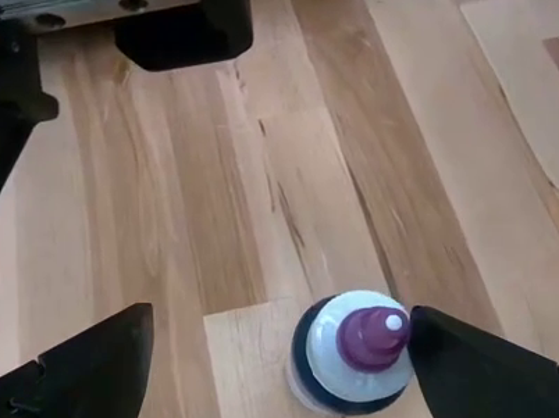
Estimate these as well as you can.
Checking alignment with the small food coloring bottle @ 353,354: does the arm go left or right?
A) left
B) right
B
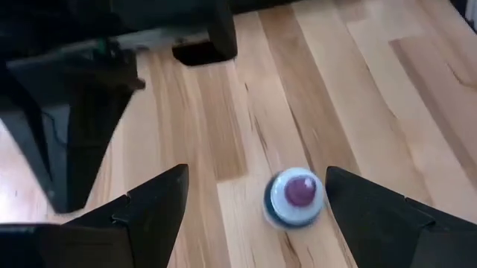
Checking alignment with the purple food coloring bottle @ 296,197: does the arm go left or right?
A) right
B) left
A
